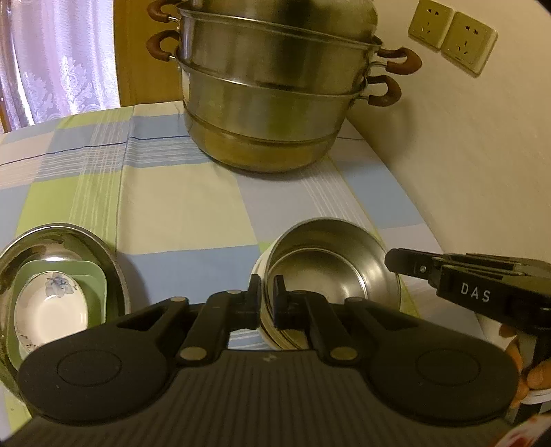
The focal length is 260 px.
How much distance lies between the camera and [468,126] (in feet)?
0.94

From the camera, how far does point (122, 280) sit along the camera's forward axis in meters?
0.21

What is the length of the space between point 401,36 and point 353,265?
0.45 m

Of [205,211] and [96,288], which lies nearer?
[96,288]

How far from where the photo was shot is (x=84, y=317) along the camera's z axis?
192 mm

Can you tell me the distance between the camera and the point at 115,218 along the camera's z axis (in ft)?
0.95

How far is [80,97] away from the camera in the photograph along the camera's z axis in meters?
1.02

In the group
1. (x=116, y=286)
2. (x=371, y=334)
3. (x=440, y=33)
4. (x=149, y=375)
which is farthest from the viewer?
(x=440, y=33)

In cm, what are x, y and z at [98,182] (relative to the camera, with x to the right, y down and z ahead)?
(-25.3, -5.3, 31.7)

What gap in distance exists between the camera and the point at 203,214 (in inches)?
12.60

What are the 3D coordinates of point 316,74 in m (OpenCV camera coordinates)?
(0.053, -0.160, 0.250)

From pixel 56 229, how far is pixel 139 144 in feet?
0.69

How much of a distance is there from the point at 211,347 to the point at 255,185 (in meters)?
0.32

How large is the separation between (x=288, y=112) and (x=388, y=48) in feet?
1.09

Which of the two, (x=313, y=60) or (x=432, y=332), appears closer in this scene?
(x=432, y=332)

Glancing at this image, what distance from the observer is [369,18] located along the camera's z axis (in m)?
0.23

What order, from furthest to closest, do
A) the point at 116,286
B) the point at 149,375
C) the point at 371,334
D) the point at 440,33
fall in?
the point at 440,33 > the point at 116,286 > the point at 371,334 > the point at 149,375

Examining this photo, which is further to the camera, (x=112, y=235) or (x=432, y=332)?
(x=112, y=235)

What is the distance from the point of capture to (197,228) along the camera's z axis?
12.00 inches

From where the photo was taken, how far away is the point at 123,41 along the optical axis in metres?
0.33

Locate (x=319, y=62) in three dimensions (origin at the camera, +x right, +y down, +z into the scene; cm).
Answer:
(5.5, -16.9, 23.9)

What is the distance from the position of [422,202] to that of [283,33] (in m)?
0.36

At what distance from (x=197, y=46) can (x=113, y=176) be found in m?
0.22
